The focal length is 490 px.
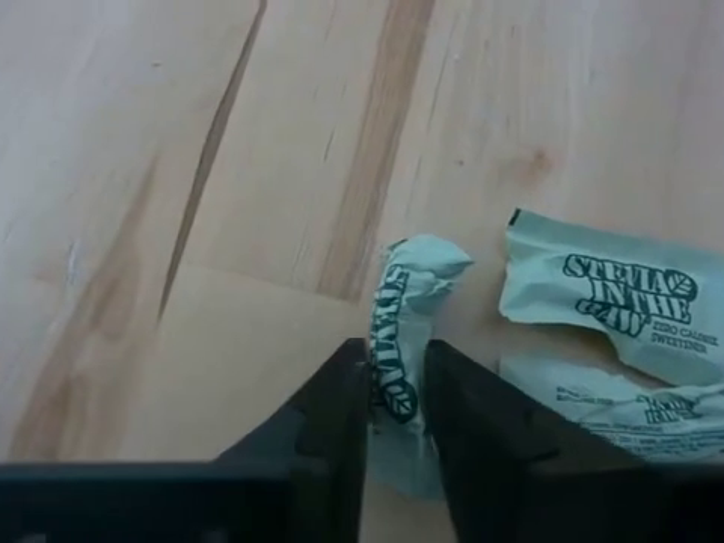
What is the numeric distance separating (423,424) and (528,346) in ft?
0.10

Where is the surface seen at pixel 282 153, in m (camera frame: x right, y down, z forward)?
(-0.019, -0.029, 0.119)

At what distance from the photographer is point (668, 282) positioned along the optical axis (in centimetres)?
11.1

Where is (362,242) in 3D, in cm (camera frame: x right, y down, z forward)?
(0.0, -0.7, 11.5)

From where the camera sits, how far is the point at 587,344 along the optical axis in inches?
4.37

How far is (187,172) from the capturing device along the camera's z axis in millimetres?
118

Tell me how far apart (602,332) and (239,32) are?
0.381ft

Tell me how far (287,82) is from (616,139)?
8.4 cm

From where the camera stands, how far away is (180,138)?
0.392ft

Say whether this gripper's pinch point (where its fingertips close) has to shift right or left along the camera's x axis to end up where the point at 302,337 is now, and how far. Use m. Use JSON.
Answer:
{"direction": "left", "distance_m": 0.021}

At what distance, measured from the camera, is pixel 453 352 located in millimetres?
99

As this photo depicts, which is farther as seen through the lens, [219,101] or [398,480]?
[219,101]

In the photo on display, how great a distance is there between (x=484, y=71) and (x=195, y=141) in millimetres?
75

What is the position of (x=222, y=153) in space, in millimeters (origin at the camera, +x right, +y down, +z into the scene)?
(-34, -29, 119)

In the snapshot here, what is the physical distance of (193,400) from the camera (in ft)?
0.35

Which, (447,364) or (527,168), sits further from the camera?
(527,168)

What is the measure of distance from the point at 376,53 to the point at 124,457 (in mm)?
113

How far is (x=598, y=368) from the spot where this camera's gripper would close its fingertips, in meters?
0.04

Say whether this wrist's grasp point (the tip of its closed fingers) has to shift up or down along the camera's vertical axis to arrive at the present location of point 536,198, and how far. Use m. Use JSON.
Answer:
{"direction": "up", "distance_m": 0.038}

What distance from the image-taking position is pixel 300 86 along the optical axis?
123 mm

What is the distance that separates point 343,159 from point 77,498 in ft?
0.32

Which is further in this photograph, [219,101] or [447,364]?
[219,101]

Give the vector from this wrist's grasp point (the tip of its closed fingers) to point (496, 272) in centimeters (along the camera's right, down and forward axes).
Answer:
(2.3, -2.0, 0.5)

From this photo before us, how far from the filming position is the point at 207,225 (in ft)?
0.38

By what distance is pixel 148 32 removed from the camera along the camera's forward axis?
0.13m
